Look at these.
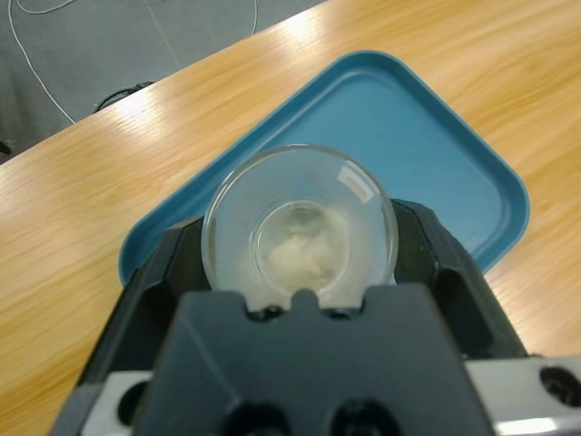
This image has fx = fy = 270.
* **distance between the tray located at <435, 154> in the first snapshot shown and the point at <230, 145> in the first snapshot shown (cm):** 14.0
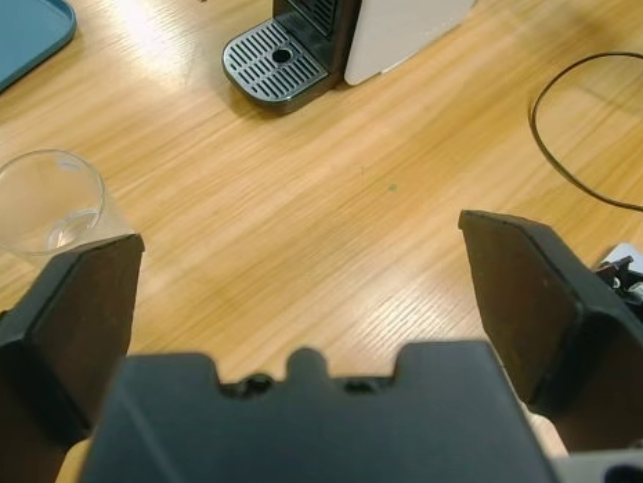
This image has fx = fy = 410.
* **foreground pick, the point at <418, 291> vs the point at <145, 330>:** point at <145, 330>
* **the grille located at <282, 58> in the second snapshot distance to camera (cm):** 38.5
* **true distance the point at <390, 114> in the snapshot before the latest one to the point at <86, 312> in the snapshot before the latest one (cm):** 24.3
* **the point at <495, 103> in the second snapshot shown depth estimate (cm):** 43.6
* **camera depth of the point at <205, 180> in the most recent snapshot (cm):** 35.1
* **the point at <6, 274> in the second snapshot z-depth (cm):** 29.4
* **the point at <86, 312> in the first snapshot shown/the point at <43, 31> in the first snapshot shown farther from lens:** point at <43, 31> in the first snapshot shown
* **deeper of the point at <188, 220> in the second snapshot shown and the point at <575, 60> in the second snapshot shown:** point at <575, 60> in the second snapshot shown
